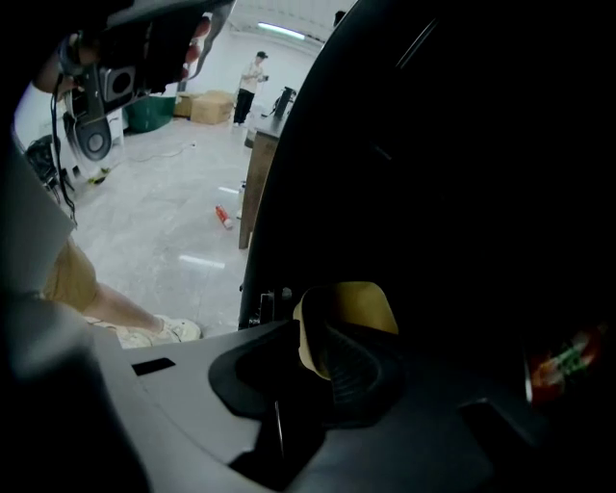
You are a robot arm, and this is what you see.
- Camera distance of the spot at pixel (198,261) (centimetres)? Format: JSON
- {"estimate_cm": 85}
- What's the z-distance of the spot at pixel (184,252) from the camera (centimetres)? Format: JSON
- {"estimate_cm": 83}
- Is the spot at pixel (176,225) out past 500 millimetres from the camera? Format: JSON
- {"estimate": true}
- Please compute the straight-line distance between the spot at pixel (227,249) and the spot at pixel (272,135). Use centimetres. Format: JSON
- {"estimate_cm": 83}
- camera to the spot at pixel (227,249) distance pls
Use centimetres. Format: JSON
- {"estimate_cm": 99}
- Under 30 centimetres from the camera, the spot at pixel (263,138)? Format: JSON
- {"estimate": false}
